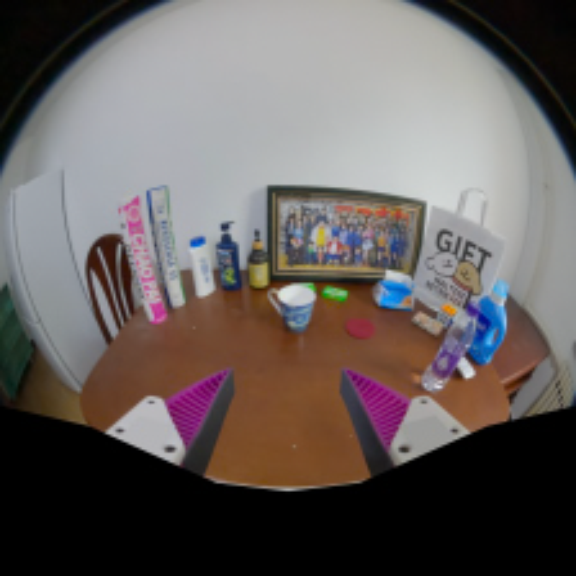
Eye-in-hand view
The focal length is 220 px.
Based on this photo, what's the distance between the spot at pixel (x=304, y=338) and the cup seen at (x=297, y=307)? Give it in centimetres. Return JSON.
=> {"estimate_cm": 10.5}
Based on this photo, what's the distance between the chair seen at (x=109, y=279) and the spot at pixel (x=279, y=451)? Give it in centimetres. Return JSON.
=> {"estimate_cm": 97.7}
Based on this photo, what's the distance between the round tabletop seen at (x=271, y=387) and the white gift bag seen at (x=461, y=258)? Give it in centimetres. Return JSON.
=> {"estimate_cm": 66.8}
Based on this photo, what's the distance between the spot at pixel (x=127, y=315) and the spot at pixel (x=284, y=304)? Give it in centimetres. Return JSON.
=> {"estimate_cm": 84.9}
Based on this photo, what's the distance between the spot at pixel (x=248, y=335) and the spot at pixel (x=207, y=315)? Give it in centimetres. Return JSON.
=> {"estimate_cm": 16.2}
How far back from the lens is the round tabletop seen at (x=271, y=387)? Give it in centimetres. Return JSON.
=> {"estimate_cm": 44.8}
